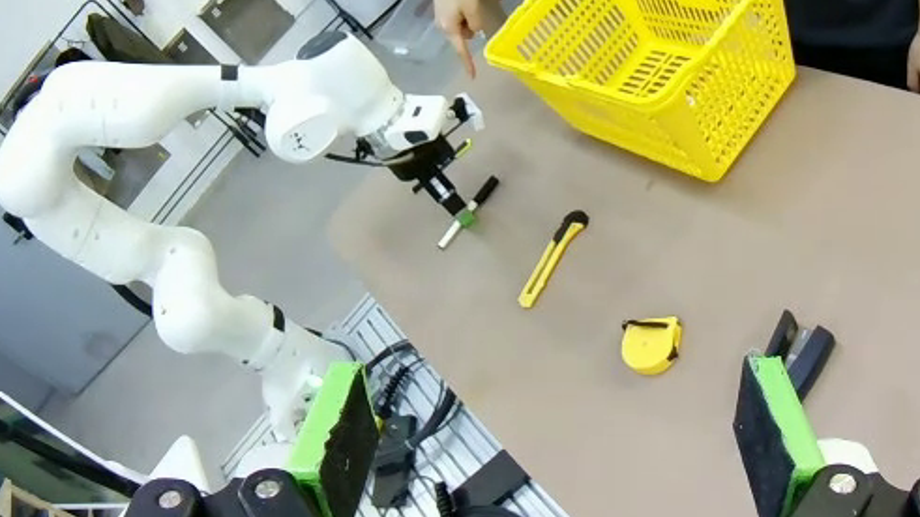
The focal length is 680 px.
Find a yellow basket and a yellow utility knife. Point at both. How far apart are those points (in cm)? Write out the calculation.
Yellow basket: at (652, 38), depth ~ 101.2 cm
Yellow utility knife: at (574, 223), depth ~ 87.0 cm
Difference in the image plane ~ 29.6 cm
Depth difference = 101.2 - 87.0 = 14.2 cm
Distance = sqrt(difference in the image plane**2 + depth difference**2) = sqrt(29.6**2 + 14.2**2) = 32.8 cm
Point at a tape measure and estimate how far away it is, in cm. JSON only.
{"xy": [649, 338], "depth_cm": 68.3}
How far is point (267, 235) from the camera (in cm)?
333.0
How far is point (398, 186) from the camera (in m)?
1.189
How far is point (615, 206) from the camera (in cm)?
86.6
